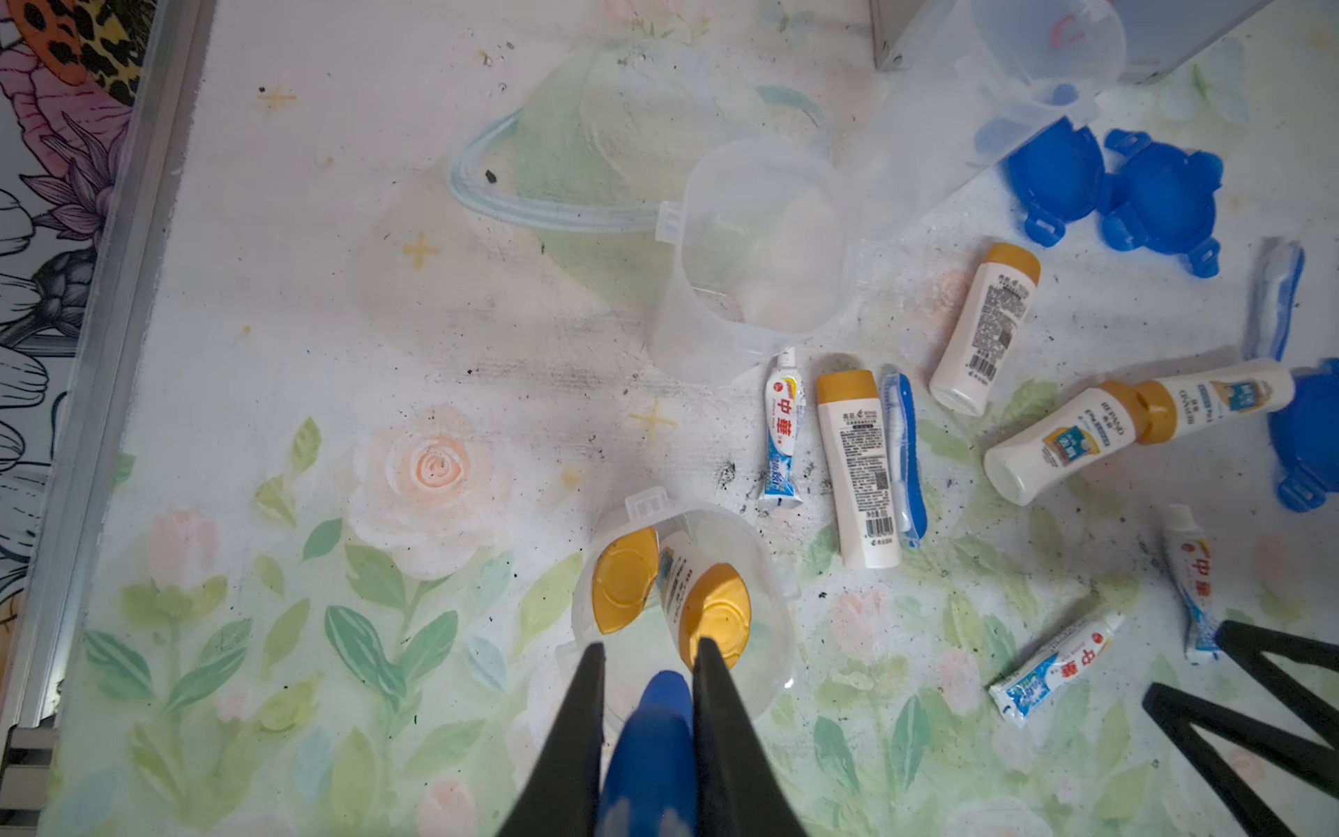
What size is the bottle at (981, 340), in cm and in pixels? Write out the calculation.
Actual size ≈ 12.2 cm
Endpoints: (952, 409), (1021, 247)
Apparent size = sqrt((1021 - 952)^2 + (409 - 247)^2) = 176 px
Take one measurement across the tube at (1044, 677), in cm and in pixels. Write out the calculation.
Actual size ≈ 10.2 cm
Endpoints: (1000, 711), (1123, 617)
Apparent size = sqrt((1123 - 1000)^2 + (711 - 617)^2) = 155 px
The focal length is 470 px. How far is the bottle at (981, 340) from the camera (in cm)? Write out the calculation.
Distance from the camera = focal length * actual size / apparent size = 470 * 12.2 / 176 = 32.6 cm
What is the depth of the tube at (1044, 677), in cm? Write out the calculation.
Distance from the camera = focal length * actual size / apparent size = 470 * 10.2 / 155 = 30.9 cm
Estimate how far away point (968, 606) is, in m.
0.319
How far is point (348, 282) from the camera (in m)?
0.300
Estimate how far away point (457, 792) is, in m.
0.269
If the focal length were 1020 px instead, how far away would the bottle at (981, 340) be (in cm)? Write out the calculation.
Distance from the camera = focal length * actual size / apparent size = 1020 * 12.2 / 176 = 70.7 cm
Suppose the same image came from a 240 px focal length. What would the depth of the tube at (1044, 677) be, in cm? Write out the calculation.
Distance from the camera = focal length * actual size / apparent size = 240 * 10.2 / 155 = 15.8 cm
